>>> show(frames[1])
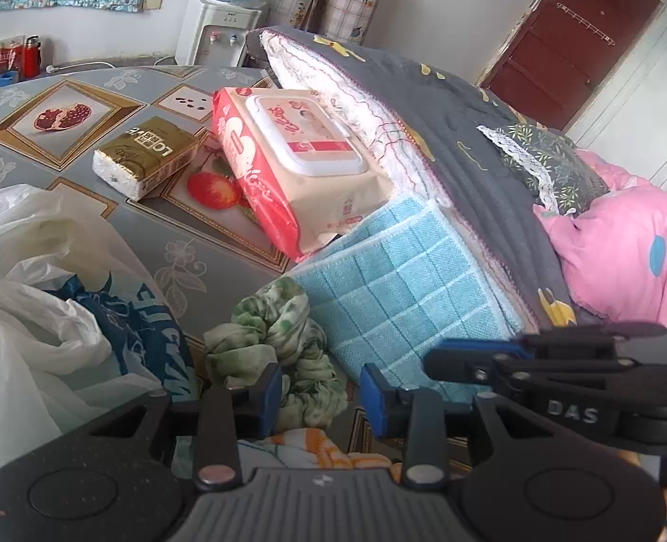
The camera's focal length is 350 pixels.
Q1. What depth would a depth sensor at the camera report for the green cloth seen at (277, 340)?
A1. I'd say 18.7 centimetres.

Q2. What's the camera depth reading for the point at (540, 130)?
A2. Depth: 53.0 centimetres.

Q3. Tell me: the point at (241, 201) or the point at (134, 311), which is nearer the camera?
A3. I'd say the point at (134, 311).

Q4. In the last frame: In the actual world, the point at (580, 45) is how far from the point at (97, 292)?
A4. Somewhere around 294.0 centimetres.

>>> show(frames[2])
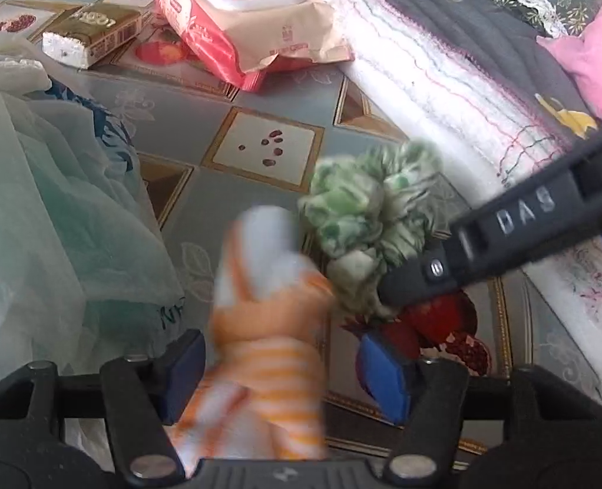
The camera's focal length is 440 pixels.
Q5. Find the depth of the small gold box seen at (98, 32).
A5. 30.1 centimetres or so.

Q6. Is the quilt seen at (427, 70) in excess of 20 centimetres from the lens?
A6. yes

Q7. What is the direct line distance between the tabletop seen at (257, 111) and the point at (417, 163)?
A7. roughly 13.6 centimetres

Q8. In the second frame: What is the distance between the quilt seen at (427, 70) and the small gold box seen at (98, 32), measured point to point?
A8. That's roughly 26.0 centimetres.

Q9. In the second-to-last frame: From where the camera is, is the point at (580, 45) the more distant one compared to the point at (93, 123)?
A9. yes

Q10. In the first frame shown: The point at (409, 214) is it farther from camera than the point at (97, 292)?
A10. yes

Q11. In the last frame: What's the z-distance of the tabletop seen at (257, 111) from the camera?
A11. I'd estimate 30.5 centimetres.

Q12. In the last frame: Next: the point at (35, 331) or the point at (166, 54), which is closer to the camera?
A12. The point at (35, 331) is closer to the camera.

